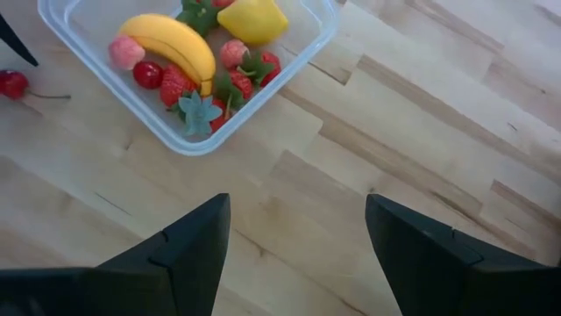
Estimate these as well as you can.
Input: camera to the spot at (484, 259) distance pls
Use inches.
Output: 2.4 in.
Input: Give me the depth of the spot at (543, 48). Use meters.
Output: 0.325 m.
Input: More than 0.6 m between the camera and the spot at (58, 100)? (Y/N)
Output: N.
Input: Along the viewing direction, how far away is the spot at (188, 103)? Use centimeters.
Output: 23.5 cm.
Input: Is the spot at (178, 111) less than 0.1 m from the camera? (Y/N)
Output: N.
